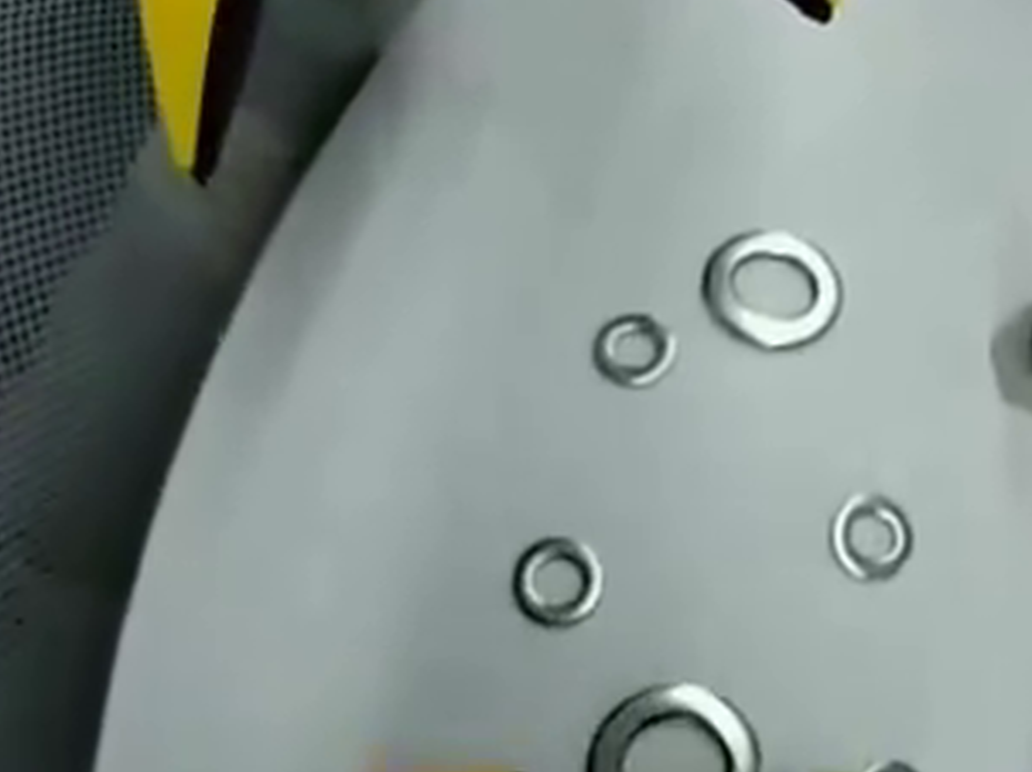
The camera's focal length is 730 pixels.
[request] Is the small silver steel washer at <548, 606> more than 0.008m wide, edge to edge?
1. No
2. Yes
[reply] 2
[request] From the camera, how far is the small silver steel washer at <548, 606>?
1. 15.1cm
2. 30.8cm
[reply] 1
